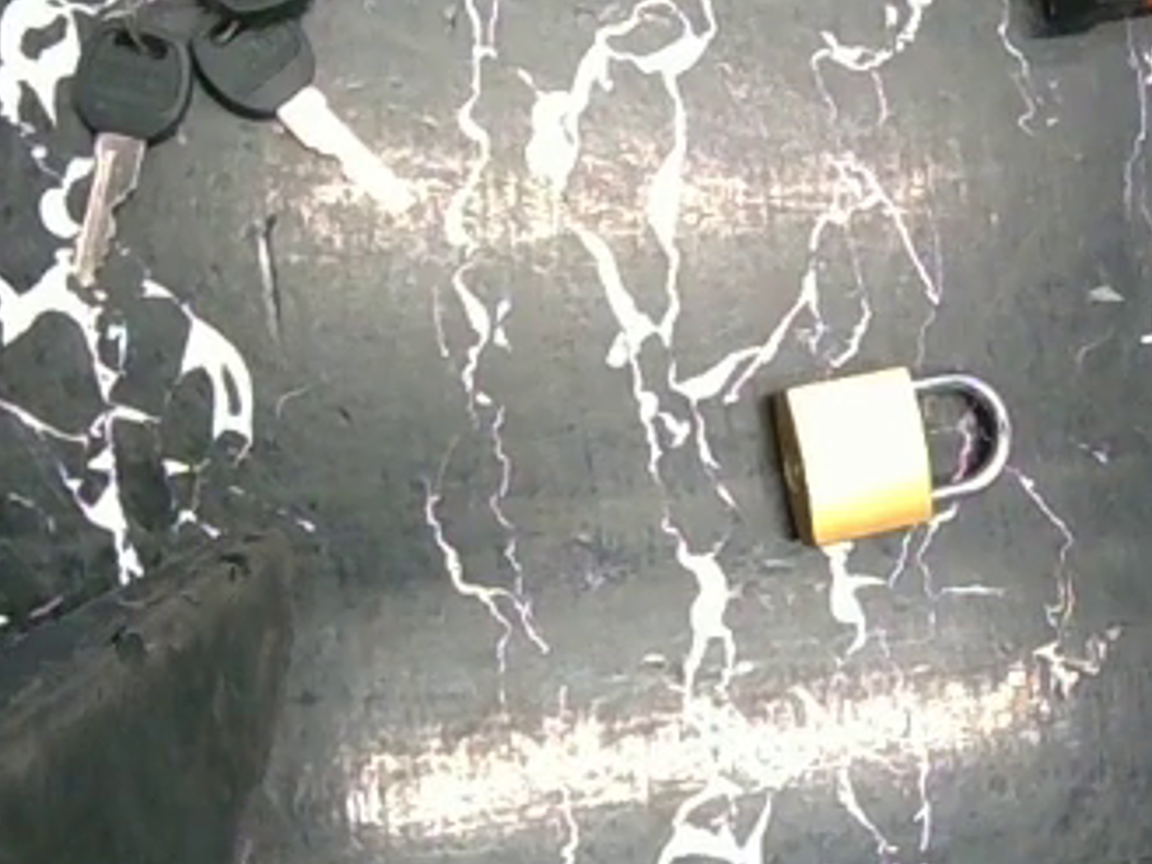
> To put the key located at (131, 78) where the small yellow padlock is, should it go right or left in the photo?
right
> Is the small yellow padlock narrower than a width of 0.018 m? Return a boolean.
false
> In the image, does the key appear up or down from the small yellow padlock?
up
